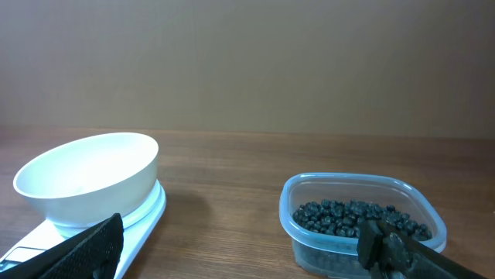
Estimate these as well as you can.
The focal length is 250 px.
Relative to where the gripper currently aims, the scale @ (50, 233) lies 25.2 centimeters to the left and 17.3 centimeters down.
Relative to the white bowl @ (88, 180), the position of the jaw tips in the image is lower.
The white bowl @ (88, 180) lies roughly 38.3 centimeters from the fingertips.
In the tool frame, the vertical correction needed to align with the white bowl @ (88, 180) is 15.0 centimeters down.
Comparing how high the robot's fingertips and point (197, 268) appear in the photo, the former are higher.
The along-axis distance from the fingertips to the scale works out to 16.7 centimeters.
